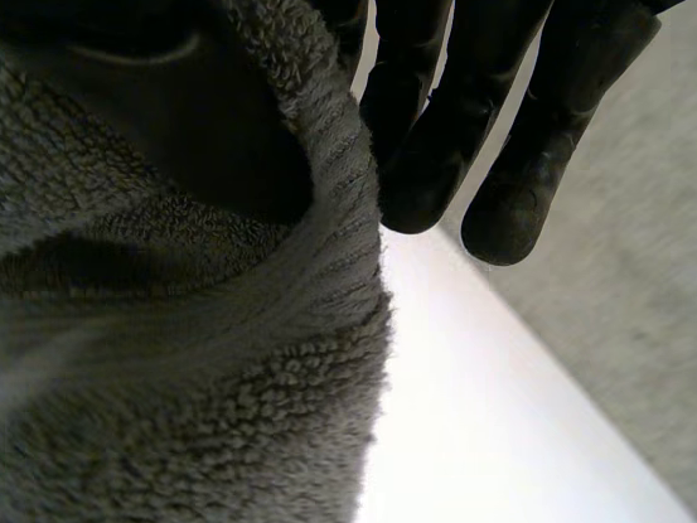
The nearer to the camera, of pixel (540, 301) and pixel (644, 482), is pixel (644, 482).
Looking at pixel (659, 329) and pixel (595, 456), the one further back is pixel (659, 329).
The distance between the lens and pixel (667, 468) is 639 mm.
